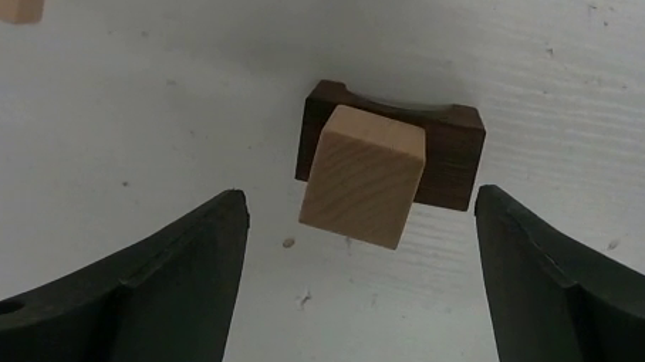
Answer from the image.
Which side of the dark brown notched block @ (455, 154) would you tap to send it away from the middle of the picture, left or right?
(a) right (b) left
(b)
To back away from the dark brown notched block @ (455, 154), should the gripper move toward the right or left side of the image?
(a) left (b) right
(a)
